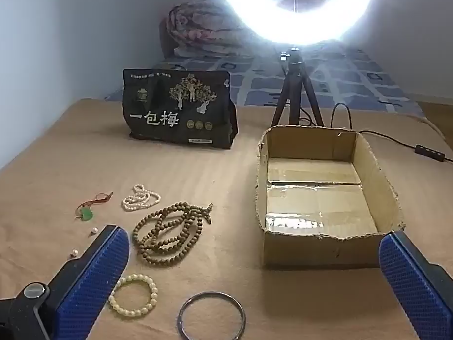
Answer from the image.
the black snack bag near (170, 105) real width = 6 inches.
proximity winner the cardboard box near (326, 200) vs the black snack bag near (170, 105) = The cardboard box.
